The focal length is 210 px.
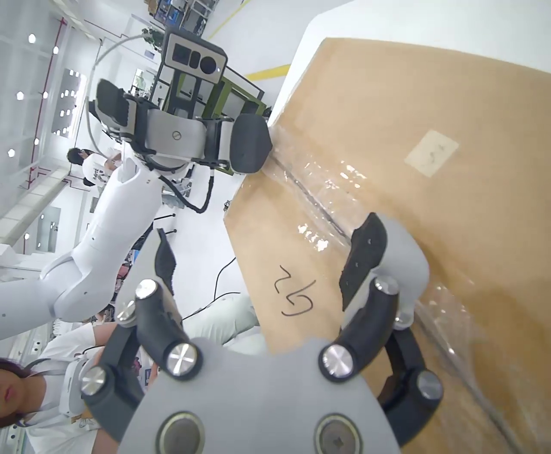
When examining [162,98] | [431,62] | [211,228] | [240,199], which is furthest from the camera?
[211,228]

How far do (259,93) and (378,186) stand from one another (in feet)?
6.82

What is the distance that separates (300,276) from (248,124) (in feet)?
0.49

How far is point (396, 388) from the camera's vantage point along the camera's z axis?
0.200 feet

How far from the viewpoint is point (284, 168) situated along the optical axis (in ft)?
0.65

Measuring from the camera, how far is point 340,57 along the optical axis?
0.550 ft

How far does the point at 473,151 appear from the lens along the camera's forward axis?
88 millimetres

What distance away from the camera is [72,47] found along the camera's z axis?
4.72 m

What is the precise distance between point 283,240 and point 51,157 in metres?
7.57

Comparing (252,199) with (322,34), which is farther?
(322,34)

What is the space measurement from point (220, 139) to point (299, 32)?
216.5 cm

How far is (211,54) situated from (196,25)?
652.7 centimetres

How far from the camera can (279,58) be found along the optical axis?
1825 mm

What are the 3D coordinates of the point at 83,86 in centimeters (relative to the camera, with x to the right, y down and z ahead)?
(-480.2, -348.7, 501.4)

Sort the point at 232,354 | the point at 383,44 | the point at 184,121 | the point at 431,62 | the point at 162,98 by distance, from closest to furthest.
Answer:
1. the point at 232,354
2. the point at 431,62
3. the point at 383,44
4. the point at 184,121
5. the point at 162,98

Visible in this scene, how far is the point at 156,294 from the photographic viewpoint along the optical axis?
0.08 meters

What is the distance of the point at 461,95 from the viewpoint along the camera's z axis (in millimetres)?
95

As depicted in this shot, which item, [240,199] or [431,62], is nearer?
[431,62]

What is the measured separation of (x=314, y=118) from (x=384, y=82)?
60 mm

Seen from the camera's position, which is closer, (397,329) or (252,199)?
(397,329)

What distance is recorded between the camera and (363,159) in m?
0.14

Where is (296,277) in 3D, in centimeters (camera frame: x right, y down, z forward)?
(2.4, 4.7, 16.3)

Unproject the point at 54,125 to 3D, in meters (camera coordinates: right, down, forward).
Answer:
(-5.461, -2.426, 4.914)
